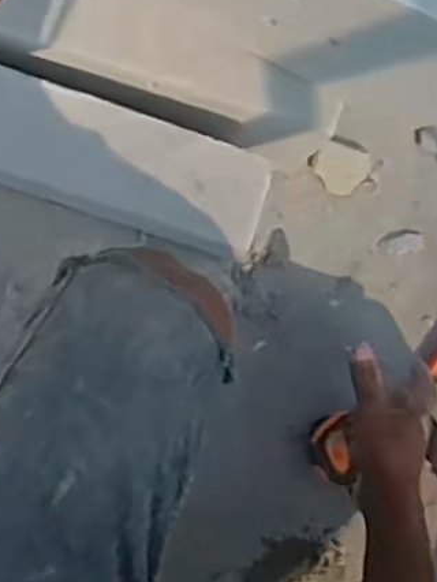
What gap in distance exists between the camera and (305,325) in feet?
2.829

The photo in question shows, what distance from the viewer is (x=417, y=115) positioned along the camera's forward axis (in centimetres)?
85.9

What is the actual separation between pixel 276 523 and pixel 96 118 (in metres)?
0.465

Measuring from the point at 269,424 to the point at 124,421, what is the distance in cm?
41.2

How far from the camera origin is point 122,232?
2.739 feet

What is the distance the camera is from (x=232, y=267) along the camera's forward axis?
0.845 metres

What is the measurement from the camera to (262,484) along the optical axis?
2.814ft

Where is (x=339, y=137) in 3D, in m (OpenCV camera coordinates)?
(0.128, -0.162, 0.851)

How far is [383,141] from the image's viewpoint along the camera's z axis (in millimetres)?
856

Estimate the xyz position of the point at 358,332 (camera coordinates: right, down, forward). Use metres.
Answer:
(0.149, 0.044, 0.859)

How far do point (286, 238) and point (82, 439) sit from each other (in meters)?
0.437

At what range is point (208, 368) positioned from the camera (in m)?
0.499

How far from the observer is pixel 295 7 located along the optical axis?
1.680 feet

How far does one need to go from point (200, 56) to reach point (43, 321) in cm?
26.0

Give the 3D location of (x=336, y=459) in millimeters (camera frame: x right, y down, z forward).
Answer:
(119, 169, 814)

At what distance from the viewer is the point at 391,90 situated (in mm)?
838

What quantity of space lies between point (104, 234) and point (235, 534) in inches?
13.30

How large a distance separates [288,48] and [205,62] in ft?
0.296
